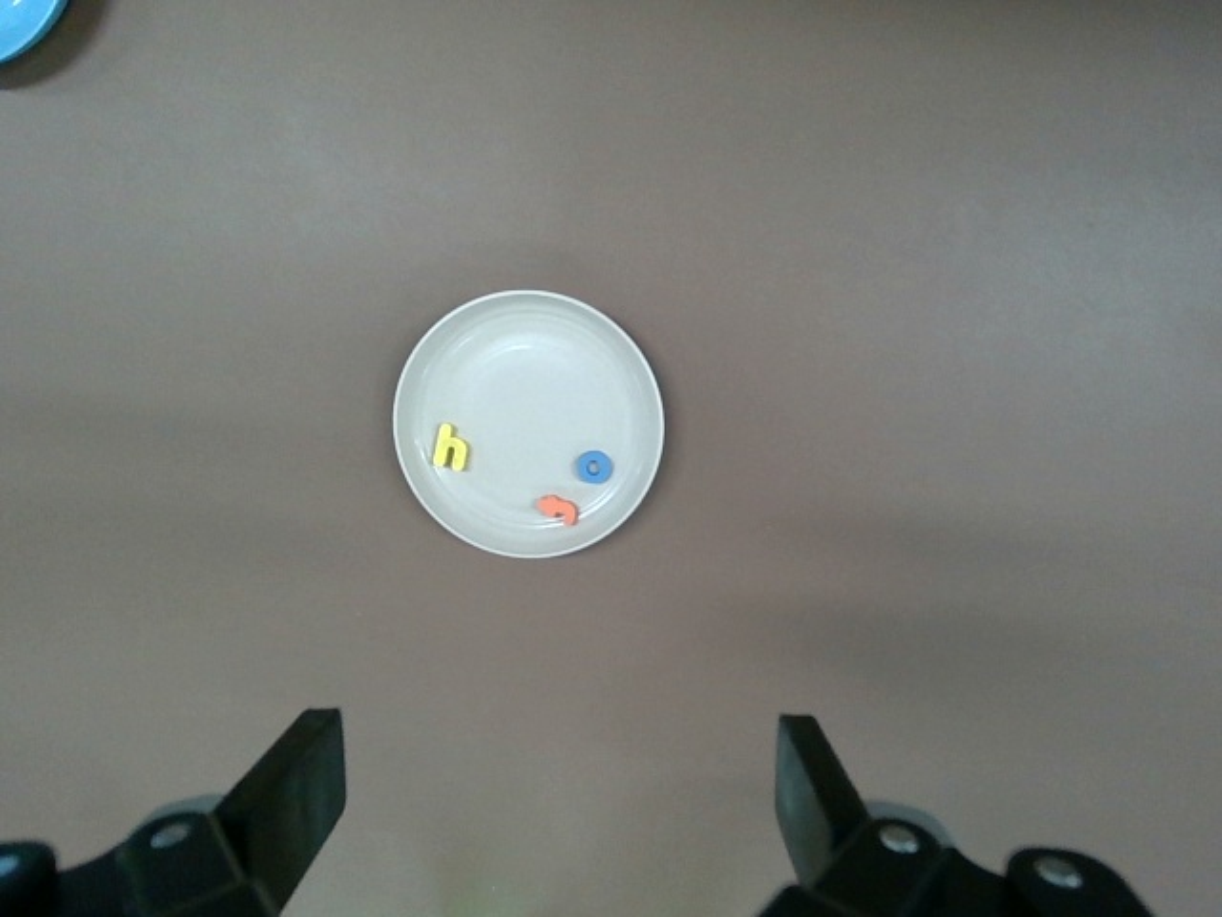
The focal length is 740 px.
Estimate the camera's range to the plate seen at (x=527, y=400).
22.0 in

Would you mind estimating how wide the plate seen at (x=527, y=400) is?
7.8 in

